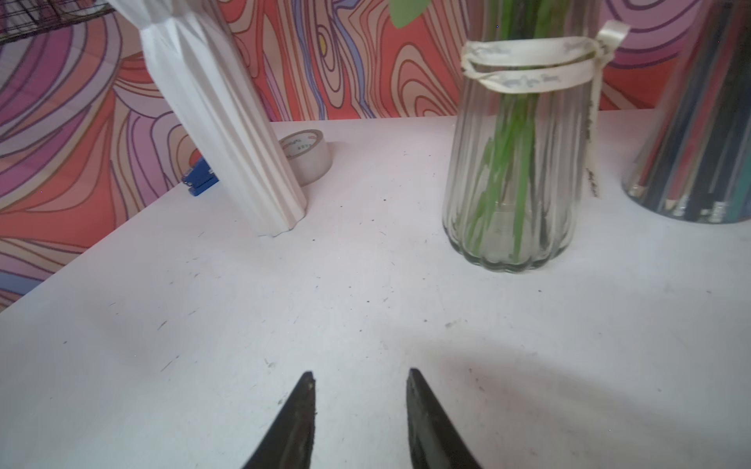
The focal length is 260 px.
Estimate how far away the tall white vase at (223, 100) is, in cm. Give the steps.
Actual span ≈ 7.5 cm
Opposite edges: (183, 124), (252, 84)
Apparent span = √((252 − 183)² + (124 − 84)²) = 80 px
Distance from the camera = focal length × actual span / apparent span = 260 × 7.5 / 80 = 24.4 cm
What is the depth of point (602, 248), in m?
0.218
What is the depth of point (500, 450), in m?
0.150
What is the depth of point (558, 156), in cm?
17.6
